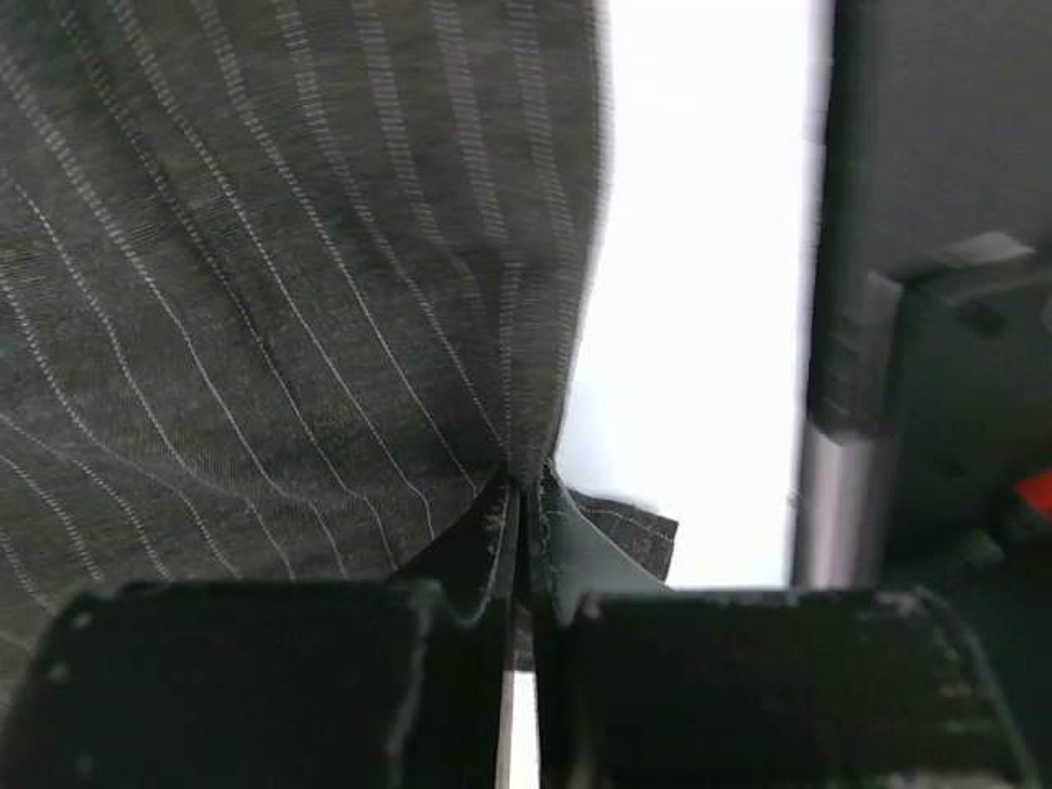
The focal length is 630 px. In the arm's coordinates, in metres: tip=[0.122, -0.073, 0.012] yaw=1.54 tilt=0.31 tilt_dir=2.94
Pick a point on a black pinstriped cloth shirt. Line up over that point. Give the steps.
Black pinstriped cloth shirt: at (298, 222)
Going straight down, the gripper lands at: (523, 450)
Offset right in the image ≈ -0.043 m
Offset up in the image ≈ 0.058 m
Image right, in the arm's axes = (cos(yaw), sin(yaw)) = (cos(1.54), sin(1.54)) = (0.031, 1.000)
Image up, in the arm's axes = (-sin(yaw), cos(yaw)) = (-1.000, 0.031)
Move = offset right × image right + offset up × image up = -0.043 × (0.031, 1.000) + 0.058 × (-1.000, 0.031) = (-0.059, -0.041) m
Goal = tip + move = (0.122, -0.073) + (-0.059, -0.041) = (0.063, -0.114) m
Distance to move = √((-0.059)² + (-0.041)²) = 0.072 m
Lined up already (within 0.02 m)? 0.072 ≥ 0.02, so no
